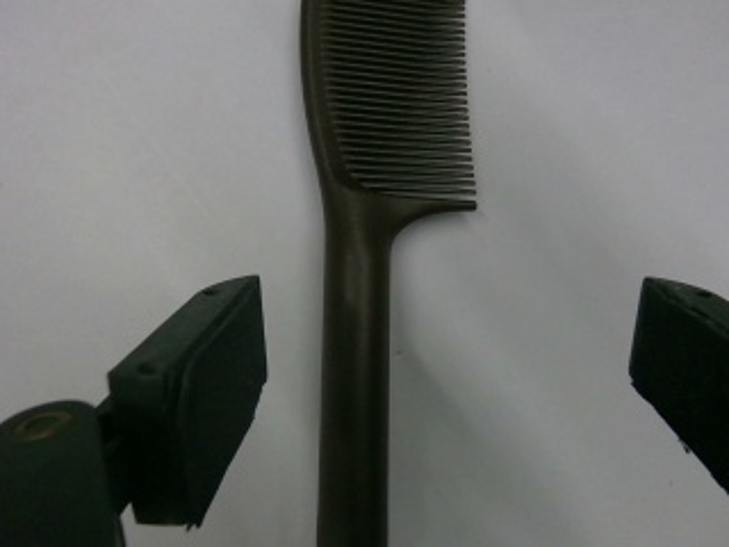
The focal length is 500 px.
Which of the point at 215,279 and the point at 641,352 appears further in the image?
the point at 215,279

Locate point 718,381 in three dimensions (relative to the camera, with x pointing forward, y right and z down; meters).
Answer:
(0.070, 0.053, 0.016)

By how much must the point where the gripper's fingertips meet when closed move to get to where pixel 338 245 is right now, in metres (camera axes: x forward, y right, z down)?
(0.030, -0.025, -0.014)

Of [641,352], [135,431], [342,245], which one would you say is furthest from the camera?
[342,245]

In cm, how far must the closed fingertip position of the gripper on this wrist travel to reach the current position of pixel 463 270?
4.1

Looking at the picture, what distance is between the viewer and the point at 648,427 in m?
0.147

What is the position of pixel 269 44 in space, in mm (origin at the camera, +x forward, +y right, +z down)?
(155, -29, -71)

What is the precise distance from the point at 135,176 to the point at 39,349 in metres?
0.055

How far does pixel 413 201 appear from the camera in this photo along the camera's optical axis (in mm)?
145

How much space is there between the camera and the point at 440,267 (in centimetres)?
15.0

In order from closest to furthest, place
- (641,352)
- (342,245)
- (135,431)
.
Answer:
1. (135,431)
2. (641,352)
3. (342,245)

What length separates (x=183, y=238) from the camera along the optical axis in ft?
0.487

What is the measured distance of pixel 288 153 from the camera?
0.152 meters

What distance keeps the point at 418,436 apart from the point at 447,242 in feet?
0.192

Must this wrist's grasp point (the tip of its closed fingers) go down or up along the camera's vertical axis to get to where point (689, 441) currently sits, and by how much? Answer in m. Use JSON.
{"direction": "down", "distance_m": 0.021}

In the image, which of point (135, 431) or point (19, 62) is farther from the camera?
point (19, 62)

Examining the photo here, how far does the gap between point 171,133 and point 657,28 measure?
16.2cm

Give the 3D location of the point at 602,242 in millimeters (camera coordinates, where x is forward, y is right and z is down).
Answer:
(152, 76, -10)

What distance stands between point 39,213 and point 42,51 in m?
0.048

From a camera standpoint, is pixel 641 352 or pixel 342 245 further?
pixel 342 245

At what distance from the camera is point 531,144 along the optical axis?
154mm

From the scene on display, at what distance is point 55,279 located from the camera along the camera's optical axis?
146 millimetres

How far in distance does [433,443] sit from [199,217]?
96 millimetres

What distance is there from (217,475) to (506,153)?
0.404ft

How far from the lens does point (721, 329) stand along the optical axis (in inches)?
2.76

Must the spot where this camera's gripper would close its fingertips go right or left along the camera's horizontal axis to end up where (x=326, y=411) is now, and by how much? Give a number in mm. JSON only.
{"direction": "left", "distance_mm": 28}

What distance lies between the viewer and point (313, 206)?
15.1cm
